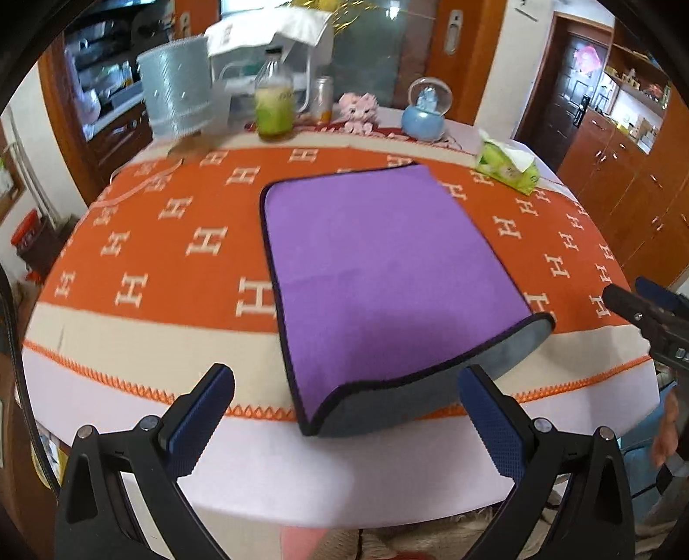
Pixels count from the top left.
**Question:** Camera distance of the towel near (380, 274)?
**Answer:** around 28.7 cm

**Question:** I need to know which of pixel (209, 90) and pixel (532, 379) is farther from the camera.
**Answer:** pixel (209, 90)

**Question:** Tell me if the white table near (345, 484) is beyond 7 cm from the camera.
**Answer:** yes

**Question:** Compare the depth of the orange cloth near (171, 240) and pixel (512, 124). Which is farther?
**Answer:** pixel (512, 124)

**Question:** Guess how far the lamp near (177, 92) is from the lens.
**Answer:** around 29.7 cm

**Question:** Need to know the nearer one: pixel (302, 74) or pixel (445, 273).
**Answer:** pixel (445, 273)

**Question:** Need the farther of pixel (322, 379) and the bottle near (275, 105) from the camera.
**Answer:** the bottle near (275, 105)

